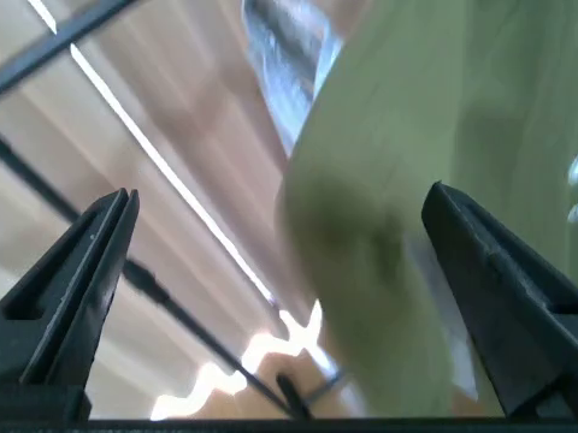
**Question:** What's the range from the camera to the surface at (x=141, y=65) in cm? A rough figure will do.
**Answer:** 67

**Question:** closer to camera: the surface at (x=206, y=285) or the surface at (x=264, y=167)?
**Answer:** surface at (x=264, y=167)

**Question:** What distance is the surface at (x=245, y=73) from the camera at in cm? A rough figure will do.
**Answer:** 77

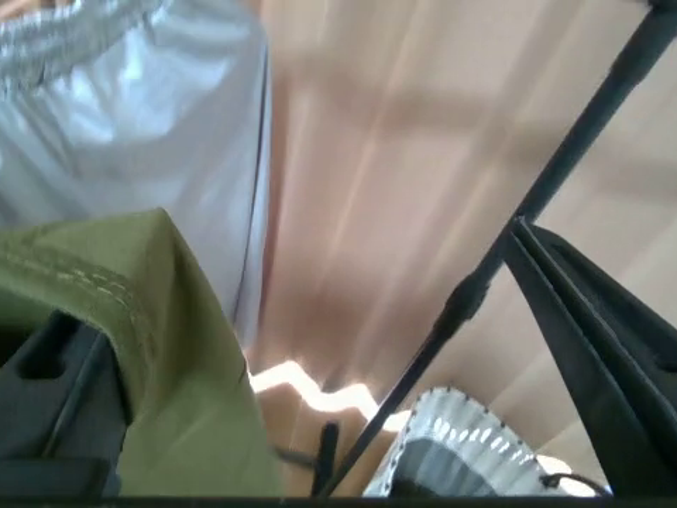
**Question:** What's the range from the camera to the surface at (x=169, y=164) in cm? A rough figure will do.
**Answer:** 45

**Question:** closer to camera: the surface at (x=388, y=364) or the surface at (x=55, y=177)?
**Answer:** surface at (x=55, y=177)

**Question:** What distance is the surface at (x=200, y=220) from the camera at in cm? A rough figure will do.
**Answer:** 54

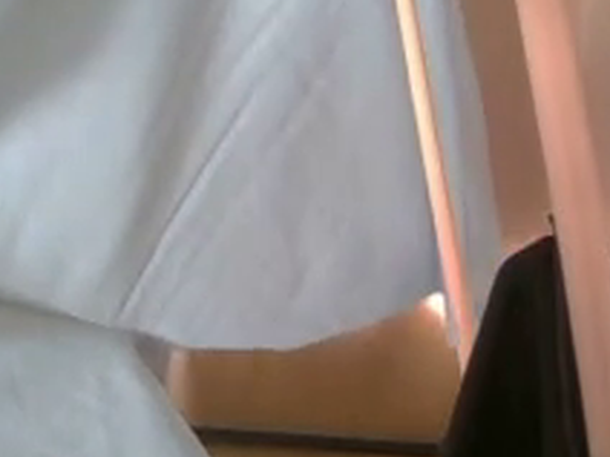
**Question:** What's the range from the camera to the surface at (x=220, y=423) in cm? A rough figure will do.
**Answer:** 111

**Question:** closer to camera: the surface at (x=395, y=346) or the surface at (x=64, y=412)?
**Answer:** surface at (x=64, y=412)

**Question:** What distance is the surface at (x=7, y=432) from the camera at in cm? A rough figure will do.
**Answer:** 44

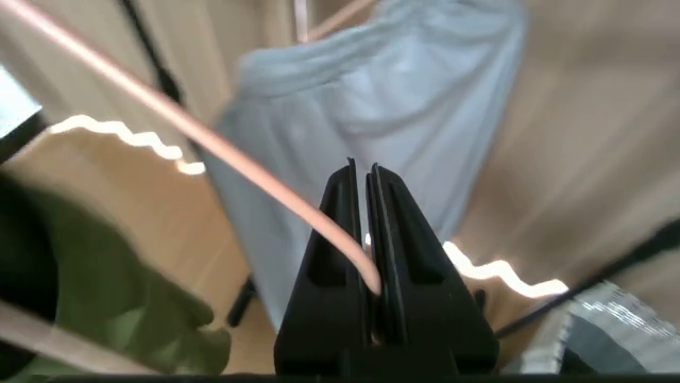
**Question:** What's the range from the camera to the surface at (x=629, y=198) in cm? A rough figure will do.
**Answer:** 71

**Question:** closer to camera: the surface at (x=125, y=195) or the surface at (x=662, y=126)?
**Answer:** surface at (x=662, y=126)

**Question:** What distance is the surface at (x=559, y=214) from the camera at in cm? A rough figure will do.
**Answer:** 86

